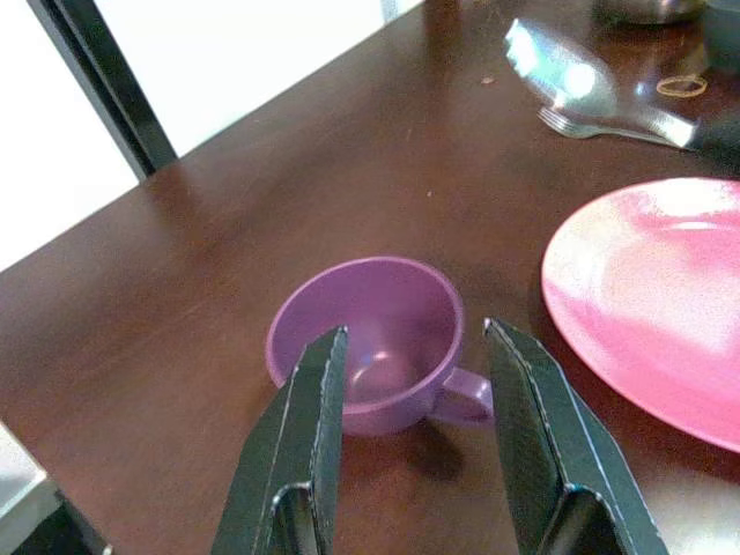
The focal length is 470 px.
| point x=557, y=276 camera range (cm) | 29.4 |
| point x=607, y=479 distance to camera (cm) | 6.5 |
| range to point x=607, y=112 (cm) | 43.6 |
